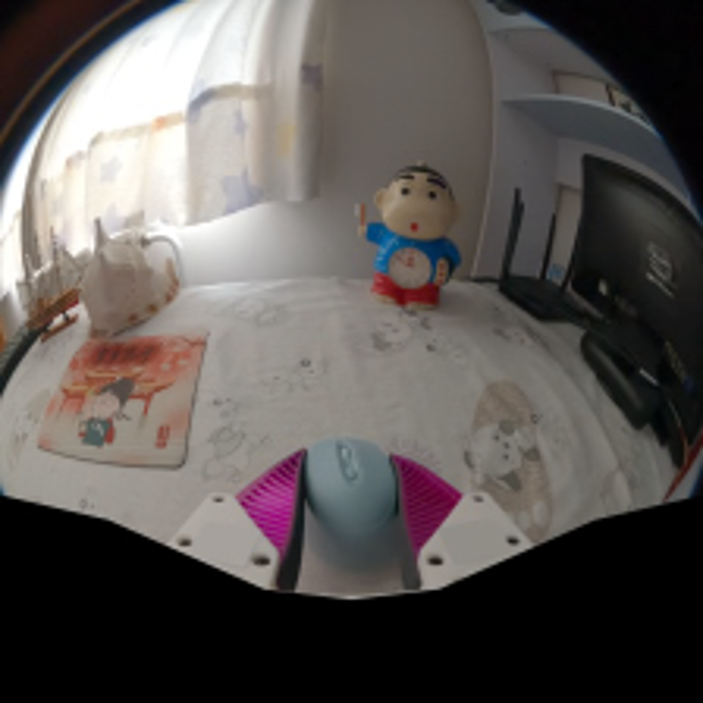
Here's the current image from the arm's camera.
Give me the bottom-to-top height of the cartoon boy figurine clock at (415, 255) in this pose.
196 mm.

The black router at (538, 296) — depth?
448 mm.

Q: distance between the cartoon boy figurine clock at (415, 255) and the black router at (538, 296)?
294 mm.

